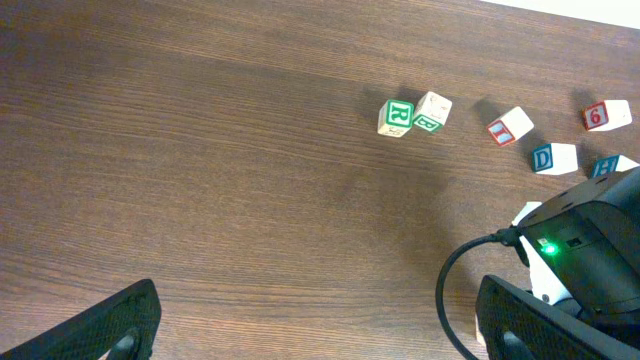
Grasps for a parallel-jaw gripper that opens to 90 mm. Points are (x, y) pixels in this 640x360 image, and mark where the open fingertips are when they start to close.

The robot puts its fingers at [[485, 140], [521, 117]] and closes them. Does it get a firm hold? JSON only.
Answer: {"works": true}

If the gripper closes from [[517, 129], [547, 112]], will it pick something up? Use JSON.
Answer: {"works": false, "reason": "finger_hits_object"}

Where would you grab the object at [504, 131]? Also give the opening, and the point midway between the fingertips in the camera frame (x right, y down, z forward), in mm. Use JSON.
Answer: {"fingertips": [[476, 116], [528, 146]], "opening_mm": 74, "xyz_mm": [222, -60, 393]}

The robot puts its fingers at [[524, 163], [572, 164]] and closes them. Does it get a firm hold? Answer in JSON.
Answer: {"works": true}

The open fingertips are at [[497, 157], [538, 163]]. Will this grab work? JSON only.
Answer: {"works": false, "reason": "finger_hits_object"}

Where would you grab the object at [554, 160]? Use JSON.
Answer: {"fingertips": [[541, 133], [550, 191]]}

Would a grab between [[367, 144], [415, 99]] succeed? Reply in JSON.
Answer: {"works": false, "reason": "blocked"}

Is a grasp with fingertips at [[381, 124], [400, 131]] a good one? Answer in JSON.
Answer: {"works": false, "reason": "too_narrow"}

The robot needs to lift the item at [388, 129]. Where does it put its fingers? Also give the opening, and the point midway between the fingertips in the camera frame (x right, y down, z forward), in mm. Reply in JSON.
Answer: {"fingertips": [[372, 111], [405, 139]], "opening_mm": 50, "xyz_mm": [79, -64, 377]}

